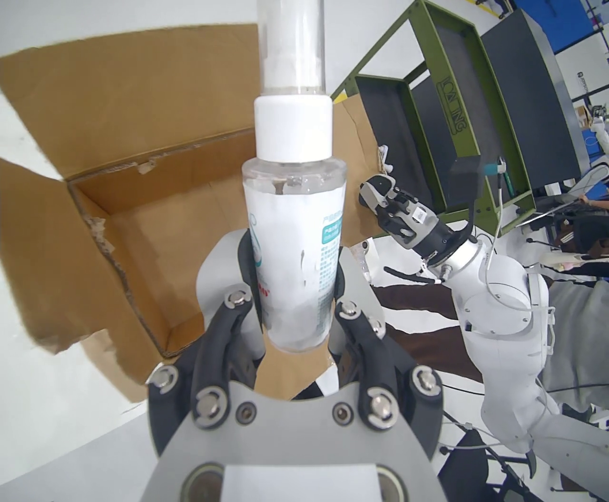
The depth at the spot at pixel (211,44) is 22.7 centimeters.
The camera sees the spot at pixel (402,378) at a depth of 7.3 centimeters.
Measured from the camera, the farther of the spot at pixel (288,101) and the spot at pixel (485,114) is the spot at pixel (485,114).
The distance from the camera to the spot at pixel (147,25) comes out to 96.0 centimeters.
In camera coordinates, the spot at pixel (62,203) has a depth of 21.2 centimeters.
